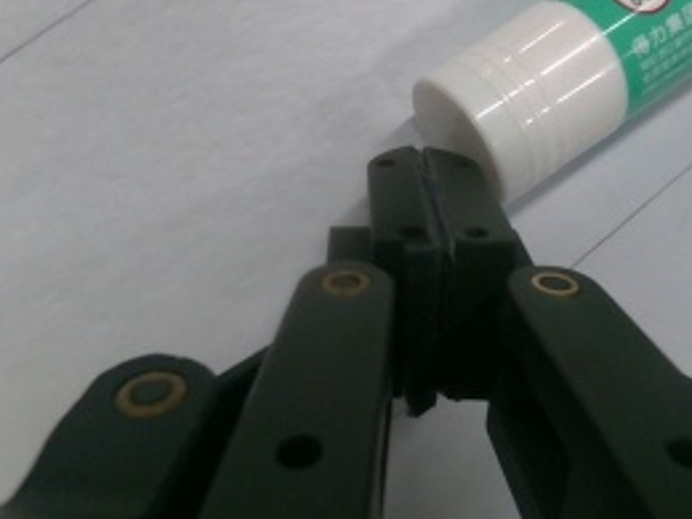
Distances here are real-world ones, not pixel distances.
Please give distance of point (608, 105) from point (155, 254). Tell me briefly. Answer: Close to 3.3 inches.
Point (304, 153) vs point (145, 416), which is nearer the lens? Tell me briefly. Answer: That's point (145, 416).
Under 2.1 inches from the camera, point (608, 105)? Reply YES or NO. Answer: NO
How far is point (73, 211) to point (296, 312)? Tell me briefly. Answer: Straight line: 2.1 inches.
